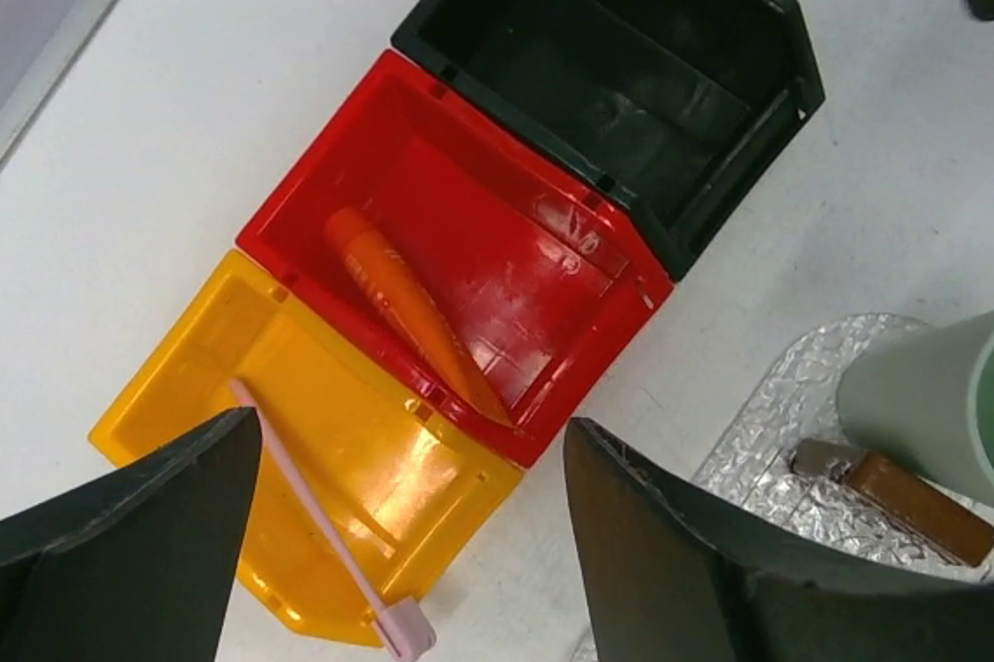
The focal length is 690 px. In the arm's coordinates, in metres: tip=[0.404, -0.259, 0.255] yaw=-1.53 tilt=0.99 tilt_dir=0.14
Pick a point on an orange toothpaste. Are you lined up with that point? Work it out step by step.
Orange toothpaste: pixel (402, 299)
Spot straight below the gripper: (476, 423)
Error right in the image ≈ -0.038 m
Error up in the image ≈ 0.060 m
Image right, in the arm's axes = (cos(yaw), sin(yaw)) = (cos(-1.53), sin(-1.53)) = (0.041, -0.999)
Image up, in the arm's axes = (-sin(yaw), cos(yaw)) = (0.999, 0.041)
Move = error right · image right + error up · image up = -0.038 · (0.041, -0.999) + 0.060 · (0.999, 0.041) = (0.058, 0.040) m
Target = tip + move = (0.404, -0.259) + (0.058, 0.040) = (0.462, -0.219) m
Distance to move = √(0.058² + 0.040²) = 0.070 m
Lined up (within 0.02 m)? 0.070 ≥ 0.02, so no
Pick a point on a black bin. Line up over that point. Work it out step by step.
Black bin: pixel (641, 58)
Spot straight below the gripper: (476, 423)
Error right in the image ≈ 0.086 m
Error up in the image ≈ 0.204 m
Image right, in the arm's axes = (cos(yaw), sin(yaw)) = (cos(-1.53), sin(-1.53)) = (0.041, -0.999)
Image up, in the arm's axes = (-sin(yaw), cos(yaw)) = (0.999, 0.041)
Move = error right · image right + error up · image up = 0.086 · (0.041, -0.999) + 0.204 · (0.999, 0.041) = (0.207, -0.078) m
Target = tip + move = (0.404, -0.259) + (0.207, -0.078) = (0.611, -0.337) m
Distance to move = √(0.207² + (-0.078)²) = 0.221 m
Lined up before moving (within 0.02 m)? 0.221 ≥ 0.02, so no
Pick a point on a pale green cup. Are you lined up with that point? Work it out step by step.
Pale green cup: pixel (914, 395)
Spot straight below the gripper: (476, 423)
Error right in the image ≈ 0.177 m
Error up in the image ≈ 0.013 m
Image right, in the arm's axes = (cos(yaw), sin(yaw)) = (cos(-1.53), sin(-1.53)) = (0.041, -0.999)
Image up, in the arm's axes = (-sin(yaw), cos(yaw)) = (0.999, 0.041)
Move = error right · image right + error up · image up = 0.177 · (0.041, -0.999) + 0.013 · (0.999, 0.041) = (0.020, -0.176) m
Target = tip + move = (0.404, -0.259) + (0.020, -0.176) = (0.424, -0.435) m
Distance to move = √(0.020² + (-0.176)²) = 0.177 m
Lined up (within 0.02 m)? 0.177 ≥ 0.02, so no
